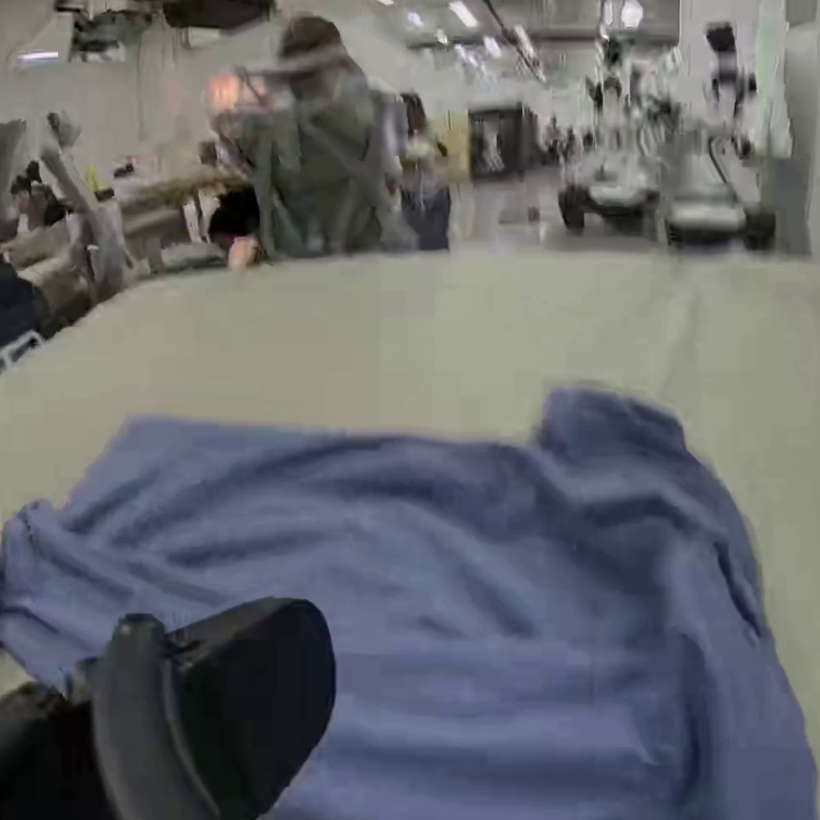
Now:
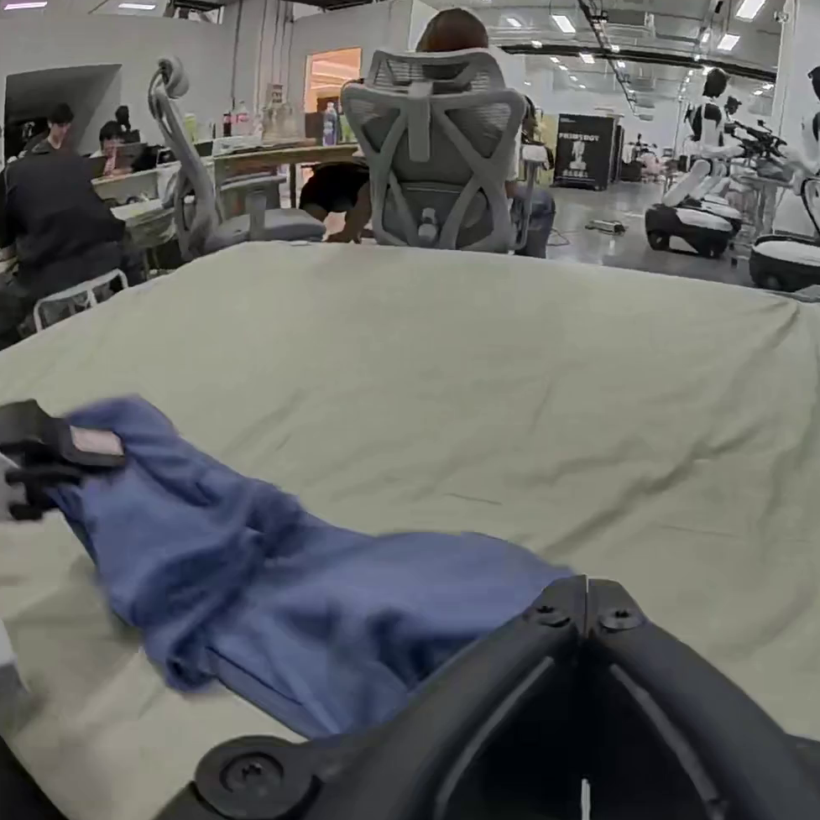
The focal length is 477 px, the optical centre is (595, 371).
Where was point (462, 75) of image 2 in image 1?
[322, 80]
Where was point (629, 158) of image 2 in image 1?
[544, 142]
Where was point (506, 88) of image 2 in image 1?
[370, 87]
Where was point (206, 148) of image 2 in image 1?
[106, 193]
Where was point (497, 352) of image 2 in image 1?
[343, 356]
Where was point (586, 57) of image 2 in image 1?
[492, 46]
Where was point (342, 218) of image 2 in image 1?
[250, 242]
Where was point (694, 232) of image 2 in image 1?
[606, 206]
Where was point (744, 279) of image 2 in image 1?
[659, 247]
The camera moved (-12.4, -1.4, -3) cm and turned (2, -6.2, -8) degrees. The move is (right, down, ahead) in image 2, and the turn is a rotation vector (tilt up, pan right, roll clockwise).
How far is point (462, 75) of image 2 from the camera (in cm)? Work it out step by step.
Same point in image 1: (322, 80)
Lens distortion: too large to triangulate
Depth by eye: about 101.9 cm
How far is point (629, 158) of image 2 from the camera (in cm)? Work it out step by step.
Same point in image 1: (544, 142)
Lens distortion: too large to triangulate
Depth by eye: about 686.6 cm
